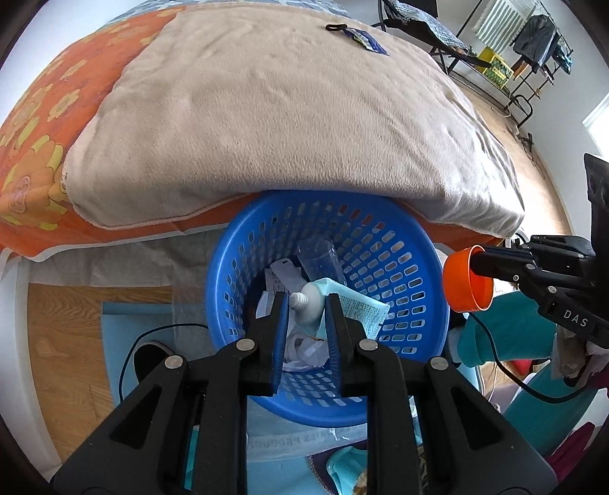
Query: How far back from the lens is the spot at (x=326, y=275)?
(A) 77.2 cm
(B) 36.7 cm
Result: (B) 36.7 cm
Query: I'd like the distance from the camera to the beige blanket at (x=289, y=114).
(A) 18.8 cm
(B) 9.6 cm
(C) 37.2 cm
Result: (A) 18.8 cm
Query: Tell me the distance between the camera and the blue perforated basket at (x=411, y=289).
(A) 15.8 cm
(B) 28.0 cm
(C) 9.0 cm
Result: (B) 28.0 cm
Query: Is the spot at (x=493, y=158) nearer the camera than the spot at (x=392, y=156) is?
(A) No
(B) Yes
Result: (A) No
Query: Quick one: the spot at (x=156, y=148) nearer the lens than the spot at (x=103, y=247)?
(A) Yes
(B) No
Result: (A) Yes
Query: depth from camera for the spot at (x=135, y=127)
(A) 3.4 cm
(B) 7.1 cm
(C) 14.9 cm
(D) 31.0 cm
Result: (C) 14.9 cm
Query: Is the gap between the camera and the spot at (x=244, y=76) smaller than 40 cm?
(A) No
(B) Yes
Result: (B) Yes
